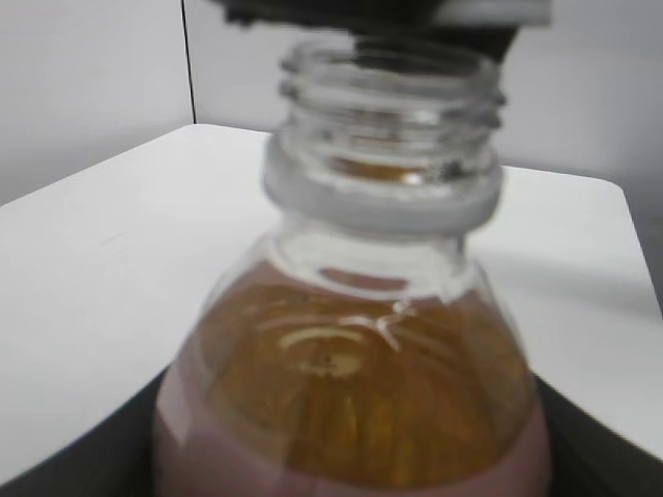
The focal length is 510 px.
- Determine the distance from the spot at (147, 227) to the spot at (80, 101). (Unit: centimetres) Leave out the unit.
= 26.5
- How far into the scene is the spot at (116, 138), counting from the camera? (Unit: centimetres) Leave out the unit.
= 67.4
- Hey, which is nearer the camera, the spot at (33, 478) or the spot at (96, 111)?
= spot at (33, 478)
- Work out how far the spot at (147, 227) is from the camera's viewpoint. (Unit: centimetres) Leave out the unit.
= 44.7
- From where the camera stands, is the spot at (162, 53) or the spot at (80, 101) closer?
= spot at (80, 101)
